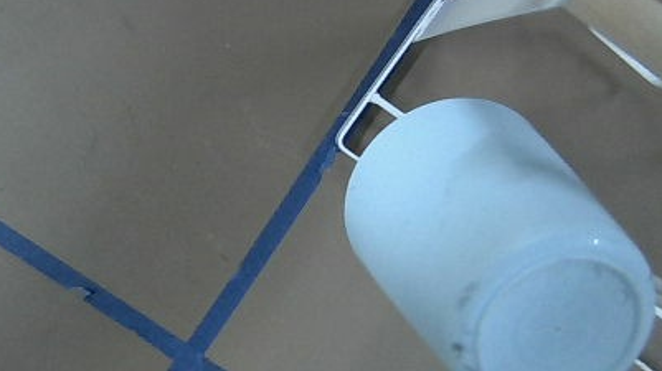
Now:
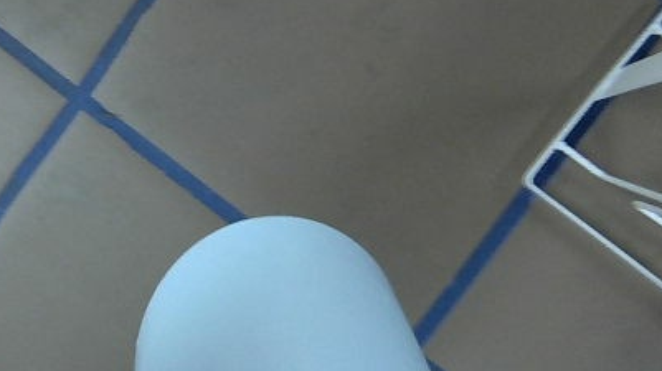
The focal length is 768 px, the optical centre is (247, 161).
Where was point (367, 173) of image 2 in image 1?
[134, 153]
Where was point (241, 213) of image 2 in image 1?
out of view
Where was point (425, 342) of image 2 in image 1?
[215, 348]
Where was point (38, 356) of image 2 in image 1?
out of view
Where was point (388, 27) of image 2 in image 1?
out of view
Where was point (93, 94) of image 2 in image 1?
out of view
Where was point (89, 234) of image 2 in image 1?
out of view
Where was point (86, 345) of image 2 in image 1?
out of view
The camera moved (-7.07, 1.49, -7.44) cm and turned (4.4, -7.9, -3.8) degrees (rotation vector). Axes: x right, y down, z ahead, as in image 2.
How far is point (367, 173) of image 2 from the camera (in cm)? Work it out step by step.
In image 1: (134, 153)
Lens distortion: small
Corrected for the turn = (134, 153) rotated by (-4.4, 7.9, 3.8) degrees = (239, 208)
Parallax in x = 239 - 367 = -128 px
Pixels from centre = 239 - 247 = -8 px
Depth = (focal length * move right - pixels from centre * move ahead) / parallax = (768 * (-7.07) - (-8) * (-7.44)) / (-128) = (-5429.76 - 59.52) / (-128) = -5489.28 / (-128) = 42.9 cm
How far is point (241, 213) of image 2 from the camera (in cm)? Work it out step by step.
In image 1: out of view, so can't triangulate
Depth by eye: about 44.0 cm
